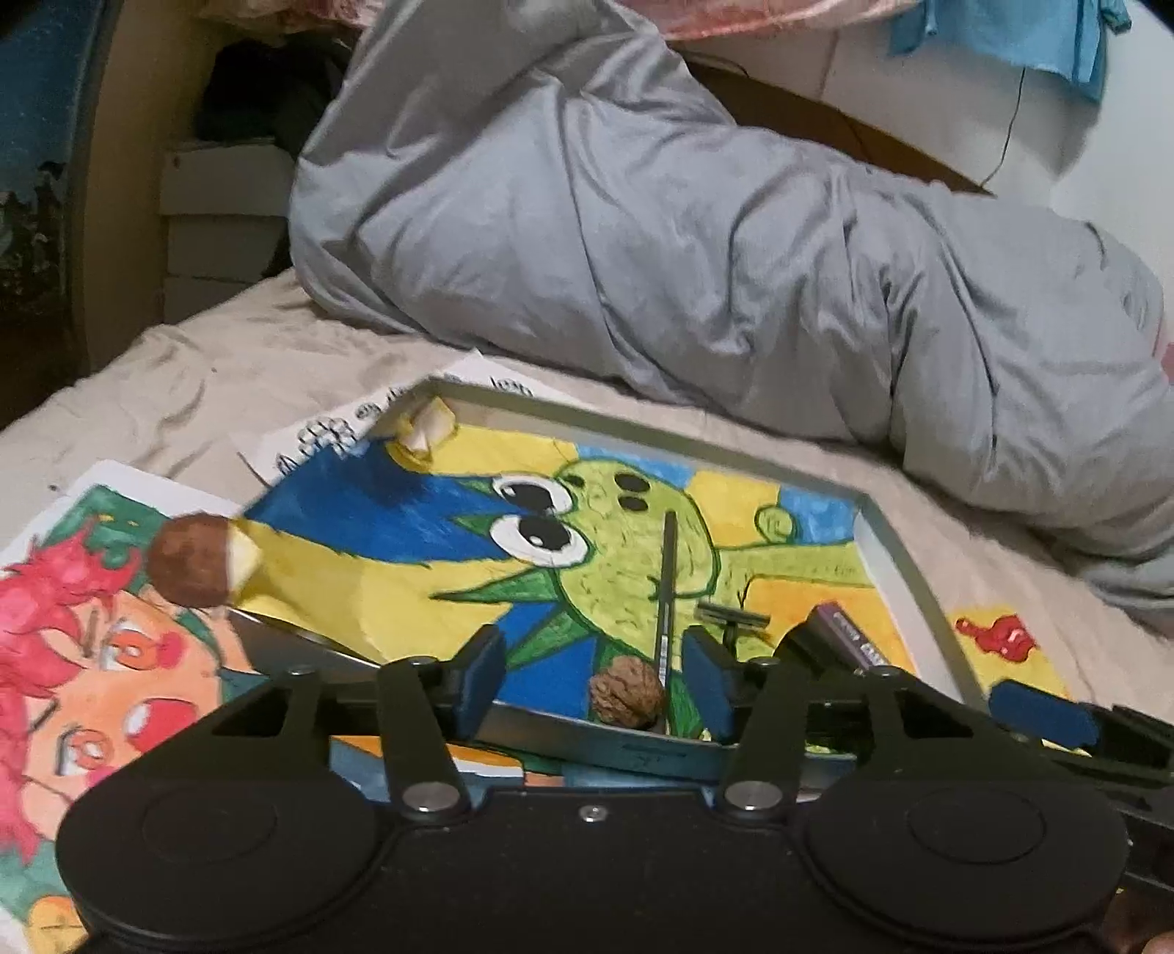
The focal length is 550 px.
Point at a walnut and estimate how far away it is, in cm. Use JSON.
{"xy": [628, 690], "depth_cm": 20.6}
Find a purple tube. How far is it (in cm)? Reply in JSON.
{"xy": [852, 632], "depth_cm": 27.5}
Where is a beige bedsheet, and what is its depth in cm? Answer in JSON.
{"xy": [184, 368], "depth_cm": 36.6}
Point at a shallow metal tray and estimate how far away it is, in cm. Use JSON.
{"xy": [661, 434], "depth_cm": 39.9}
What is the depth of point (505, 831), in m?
0.053
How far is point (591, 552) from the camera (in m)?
0.310
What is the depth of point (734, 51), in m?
0.865
